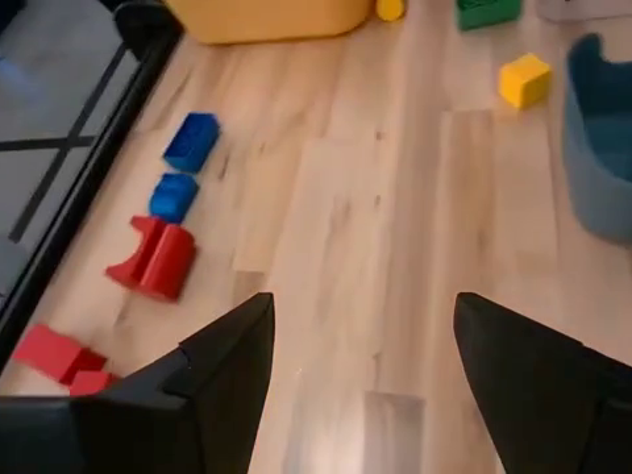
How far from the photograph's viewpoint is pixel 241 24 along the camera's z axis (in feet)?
1.682

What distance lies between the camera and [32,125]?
7.505 feet

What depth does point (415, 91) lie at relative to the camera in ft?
1.393

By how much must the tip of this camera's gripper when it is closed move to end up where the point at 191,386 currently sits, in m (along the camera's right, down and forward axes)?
(-0.031, 0.001, -0.048)

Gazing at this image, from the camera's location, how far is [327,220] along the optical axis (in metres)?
0.370

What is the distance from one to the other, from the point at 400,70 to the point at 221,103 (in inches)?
8.05

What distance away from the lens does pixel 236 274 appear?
0.365 meters

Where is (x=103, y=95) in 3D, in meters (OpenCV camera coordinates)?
(-1.112, -0.741, 2.251)

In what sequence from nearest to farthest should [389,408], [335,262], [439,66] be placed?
[389,408]
[335,262]
[439,66]

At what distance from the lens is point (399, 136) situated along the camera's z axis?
399 mm

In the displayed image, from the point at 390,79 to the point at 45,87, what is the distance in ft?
8.825

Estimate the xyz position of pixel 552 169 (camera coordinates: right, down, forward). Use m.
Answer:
(0.191, -0.055, 0.339)

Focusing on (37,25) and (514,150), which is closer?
(514,150)

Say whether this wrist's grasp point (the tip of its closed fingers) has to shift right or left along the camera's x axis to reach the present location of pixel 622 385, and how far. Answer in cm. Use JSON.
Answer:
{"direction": "right", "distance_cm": 3.2}

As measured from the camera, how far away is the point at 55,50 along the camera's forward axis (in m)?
2.673

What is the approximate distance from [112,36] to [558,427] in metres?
3.076

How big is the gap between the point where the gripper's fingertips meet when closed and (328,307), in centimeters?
22.1

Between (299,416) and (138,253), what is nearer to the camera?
(299,416)

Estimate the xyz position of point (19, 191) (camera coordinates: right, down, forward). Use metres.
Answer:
(-1.379, -0.211, 1.998)

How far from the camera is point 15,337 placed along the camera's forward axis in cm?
38.6

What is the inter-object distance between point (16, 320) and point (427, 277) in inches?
14.41

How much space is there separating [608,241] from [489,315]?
269 millimetres

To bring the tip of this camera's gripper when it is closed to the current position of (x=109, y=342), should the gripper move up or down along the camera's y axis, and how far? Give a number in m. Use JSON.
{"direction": "down", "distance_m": 0.070}

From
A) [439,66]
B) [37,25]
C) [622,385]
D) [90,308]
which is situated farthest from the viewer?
[37,25]

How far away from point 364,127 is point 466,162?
10.7cm

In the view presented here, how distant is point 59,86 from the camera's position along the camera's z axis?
7.978 ft

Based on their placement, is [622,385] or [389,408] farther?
[389,408]
